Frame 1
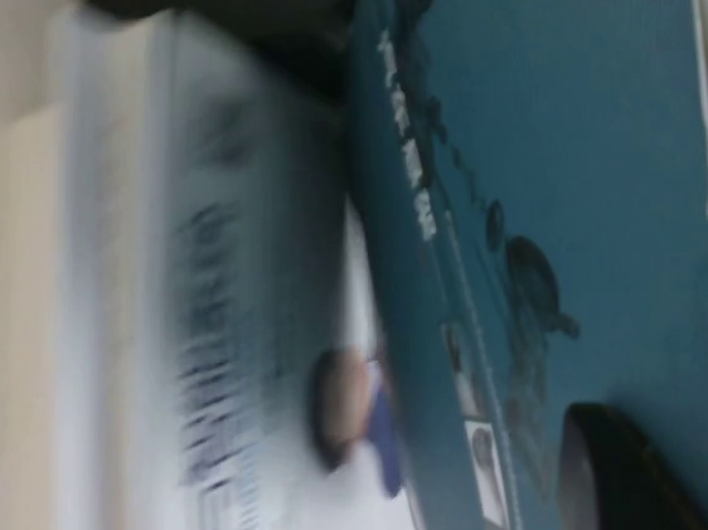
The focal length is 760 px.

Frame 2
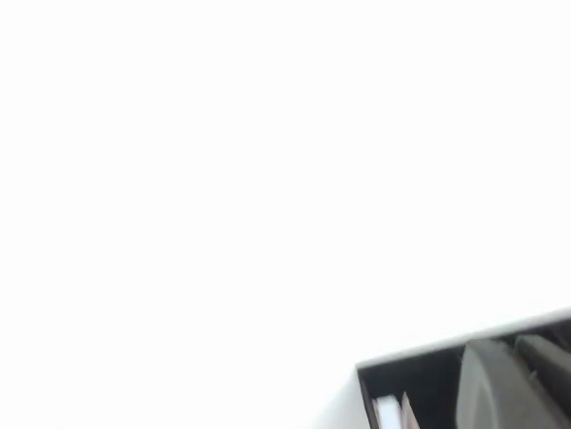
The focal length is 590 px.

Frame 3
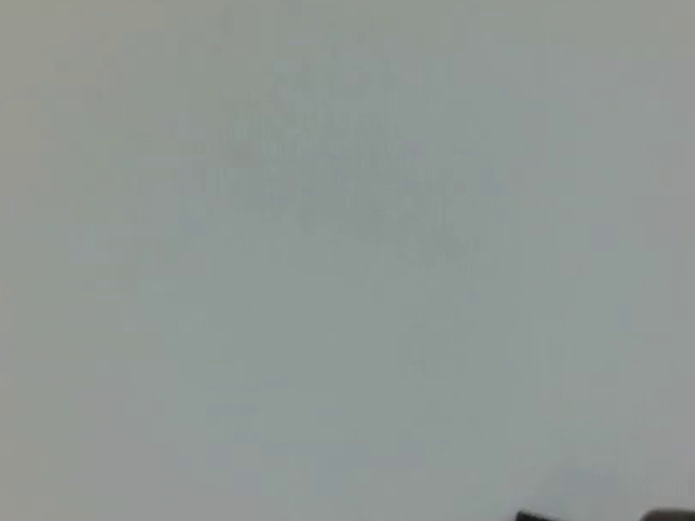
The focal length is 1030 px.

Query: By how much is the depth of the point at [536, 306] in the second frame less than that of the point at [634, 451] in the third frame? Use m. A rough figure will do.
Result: 0.15
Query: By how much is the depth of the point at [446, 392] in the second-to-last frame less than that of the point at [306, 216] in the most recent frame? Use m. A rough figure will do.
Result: 0.09
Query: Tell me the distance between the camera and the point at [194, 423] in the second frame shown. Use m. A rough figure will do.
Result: 0.53
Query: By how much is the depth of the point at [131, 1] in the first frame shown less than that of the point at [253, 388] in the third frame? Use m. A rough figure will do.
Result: 0.33
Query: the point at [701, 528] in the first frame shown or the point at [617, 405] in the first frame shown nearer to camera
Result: point at [701, 528] in the first frame shown
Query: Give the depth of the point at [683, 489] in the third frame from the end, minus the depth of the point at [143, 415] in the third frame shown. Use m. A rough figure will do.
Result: -0.50
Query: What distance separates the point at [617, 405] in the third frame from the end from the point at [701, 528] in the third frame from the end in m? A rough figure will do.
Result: 0.04
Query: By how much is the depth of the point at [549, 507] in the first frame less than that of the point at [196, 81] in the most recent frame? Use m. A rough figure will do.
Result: 0.44
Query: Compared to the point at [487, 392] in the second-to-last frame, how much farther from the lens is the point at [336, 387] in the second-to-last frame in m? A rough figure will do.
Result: 0.43
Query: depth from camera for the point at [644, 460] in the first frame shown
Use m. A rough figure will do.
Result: 0.09
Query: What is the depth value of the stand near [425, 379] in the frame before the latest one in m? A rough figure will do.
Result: 0.51
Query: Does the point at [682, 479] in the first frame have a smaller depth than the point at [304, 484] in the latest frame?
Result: yes
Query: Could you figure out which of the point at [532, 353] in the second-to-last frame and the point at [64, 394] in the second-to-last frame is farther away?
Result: point at [64, 394] in the second-to-last frame
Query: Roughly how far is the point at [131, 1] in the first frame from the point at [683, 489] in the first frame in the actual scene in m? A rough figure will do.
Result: 0.25
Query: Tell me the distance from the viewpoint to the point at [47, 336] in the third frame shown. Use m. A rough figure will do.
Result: 0.56
